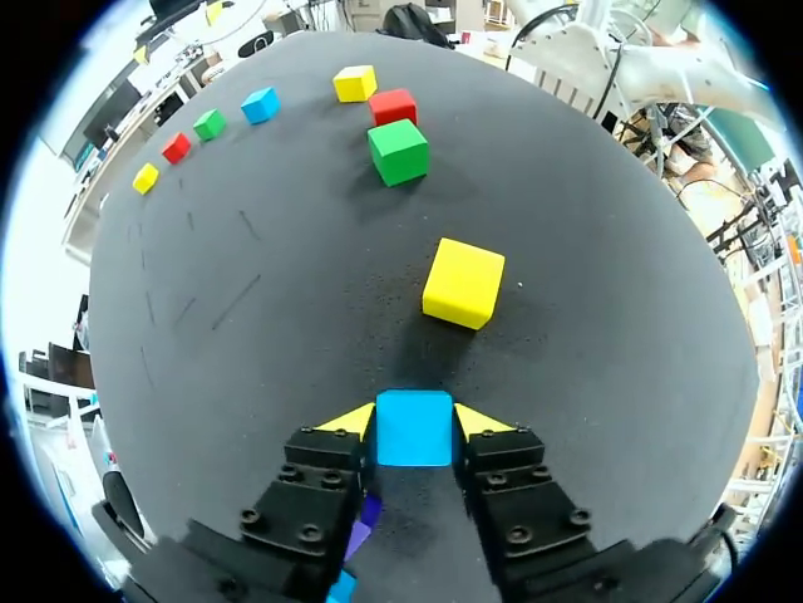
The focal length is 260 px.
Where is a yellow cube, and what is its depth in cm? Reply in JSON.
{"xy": [463, 283], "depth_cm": 10.9}
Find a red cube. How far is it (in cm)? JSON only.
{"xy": [392, 106], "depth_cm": 14.7}
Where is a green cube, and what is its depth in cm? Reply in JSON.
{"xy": [398, 151], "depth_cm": 13.4}
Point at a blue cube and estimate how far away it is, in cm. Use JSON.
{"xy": [414, 427], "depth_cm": 9.9}
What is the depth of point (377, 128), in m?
0.140
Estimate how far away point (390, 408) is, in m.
0.103
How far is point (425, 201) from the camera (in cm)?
15.7
